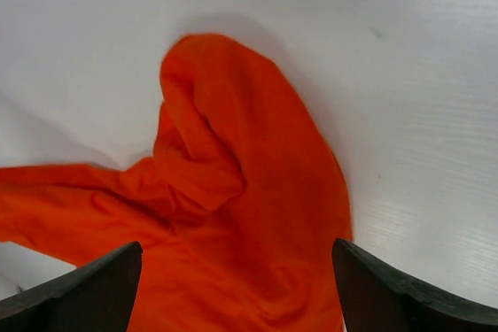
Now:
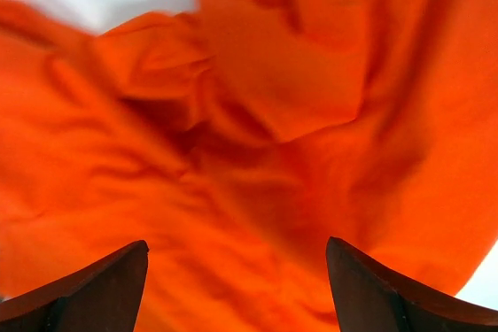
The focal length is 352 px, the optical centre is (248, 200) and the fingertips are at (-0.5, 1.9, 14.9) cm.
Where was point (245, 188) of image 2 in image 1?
[200, 241]
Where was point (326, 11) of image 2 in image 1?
[198, 148]
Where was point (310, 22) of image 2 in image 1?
[193, 153]
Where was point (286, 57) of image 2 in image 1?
[190, 169]
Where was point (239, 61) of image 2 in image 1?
[176, 174]
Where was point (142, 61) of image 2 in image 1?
[142, 181]
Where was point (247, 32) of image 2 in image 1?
[173, 161]
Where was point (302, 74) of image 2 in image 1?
[201, 176]
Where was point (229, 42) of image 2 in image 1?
[169, 167]
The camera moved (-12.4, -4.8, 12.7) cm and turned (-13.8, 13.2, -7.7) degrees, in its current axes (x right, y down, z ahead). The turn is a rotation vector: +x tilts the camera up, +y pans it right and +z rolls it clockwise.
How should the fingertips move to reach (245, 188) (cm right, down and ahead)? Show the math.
In image 1: (200, 241)
Lens distortion: small
With the camera's turn undone = (200, 241) rotated by (13.8, -13.2, 7.7) degrees = (113, 143)
Shift in x = 113 - 245 = -132 px
Pixels from centre = 113 - 248 = -135 px
Depth = (focal length × move right - pixels from centre × move ahead) / shift = (352 × (-12.4) - (-135) × 12.7) / (-132) = (-4364.8 - (-1714.5)) / (-132) = -2650.3 / (-132) = 20.1 cm
Right of the camera = (x - centre x) × depth / focal length = (245 - 248) × 20.1 / 352 = -0.2 cm
Down from the camera = (y - centre y) × depth / focal length = (188 - 200) × 20.1 / 352 = -0.7 cm
Offset = (right, down, depth) - fingertips = (-0.2, -0.7, 20.1) - (-0.5, 1.9, 14.9) = (0.3, -2.6, 5.2) cm
If I closed now, would that point be between the fingertips? no
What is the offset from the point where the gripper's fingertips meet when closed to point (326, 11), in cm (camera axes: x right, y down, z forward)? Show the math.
In image 1: (198, 148)
Lens distortion: small
With the camera's turn undone = (198, 148) rotated by (13.8, -13.2, 7.7) degrees = (119, 36)
Shift in x = 119 - 326 = -207 px
Pixels from centre = 119 - 248 = -129 px
Depth = (focal length × move right - pixels from centre × move ahead) / shift = (352 × (-12.4) - (-129) × 12.7) / (-207) = (-4364.8 - (-1638.3)) / (-207) = -2726.5 / (-207) = 13.2 cm
Right of the camera ≈ 2.9 cm
Down from the camera ≈ -7.3 cm
Offset = (right, down, depth) - fingertips = (2.9, -7.3, 13.2) - (-0.5, 1.9, 14.9) = (3.4, -9.2, -1.7) cm
If I closed now, would that point be between the fingertips? no
